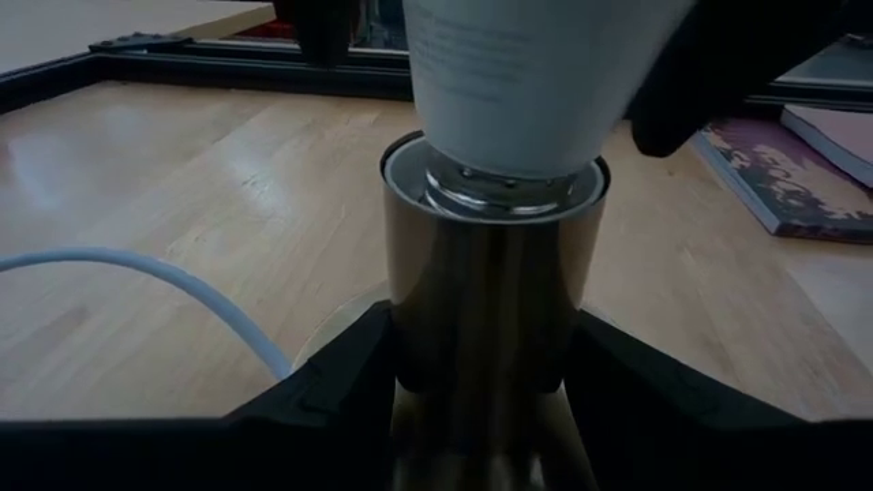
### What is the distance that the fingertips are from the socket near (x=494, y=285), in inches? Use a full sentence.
The socket near (x=494, y=285) is located 1.6 in from the end effector's fingertips.

